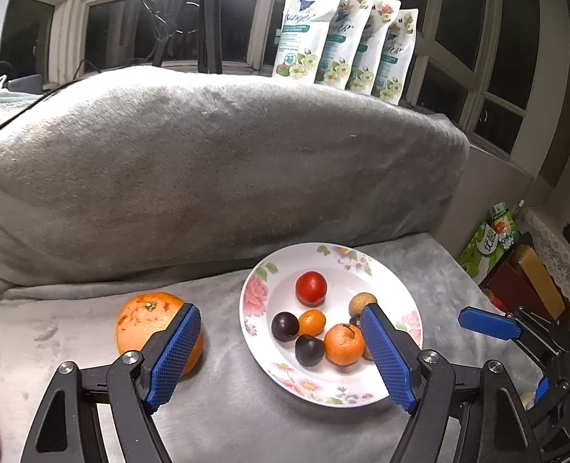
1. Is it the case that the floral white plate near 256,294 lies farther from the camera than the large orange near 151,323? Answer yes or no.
Yes.
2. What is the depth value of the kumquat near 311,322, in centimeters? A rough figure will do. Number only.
21
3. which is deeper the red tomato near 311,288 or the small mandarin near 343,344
red tomato
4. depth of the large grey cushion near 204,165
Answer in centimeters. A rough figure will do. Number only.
17
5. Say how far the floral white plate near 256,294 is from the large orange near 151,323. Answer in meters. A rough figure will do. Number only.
0.10
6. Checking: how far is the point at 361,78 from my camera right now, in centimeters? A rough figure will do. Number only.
38
